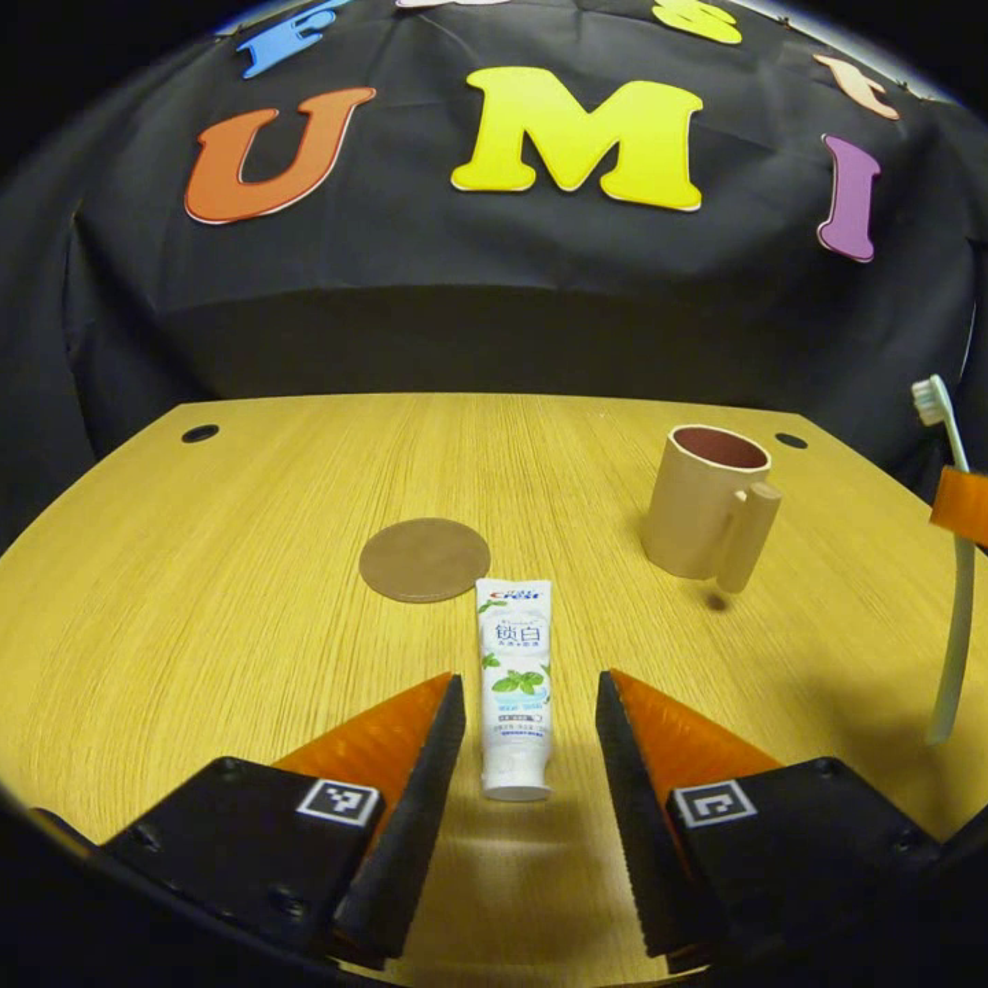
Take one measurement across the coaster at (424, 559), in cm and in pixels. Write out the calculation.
True size: about 9.4 cm
Edge pixels: (358, 560), (490, 560)
Apparent size = 490 - 358 = 132 px
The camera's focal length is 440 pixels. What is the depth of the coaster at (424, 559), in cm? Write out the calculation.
Distance = focal length * true size / apparent size = 440 * 9.4 / 132 = 31.3 cm
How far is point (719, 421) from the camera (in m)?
0.640
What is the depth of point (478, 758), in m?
0.175
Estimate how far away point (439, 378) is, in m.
0.626
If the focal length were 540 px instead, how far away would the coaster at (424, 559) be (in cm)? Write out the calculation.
Distance = focal length * true size / apparent size = 540 * 9.4 / 132 = 38.5 cm
